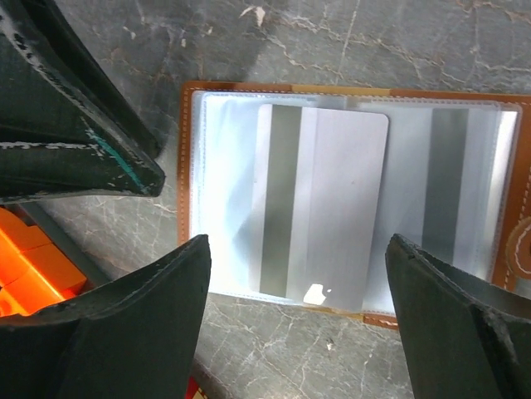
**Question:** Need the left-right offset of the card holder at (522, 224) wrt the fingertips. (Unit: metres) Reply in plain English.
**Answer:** Maybe 0.083 metres to the right.

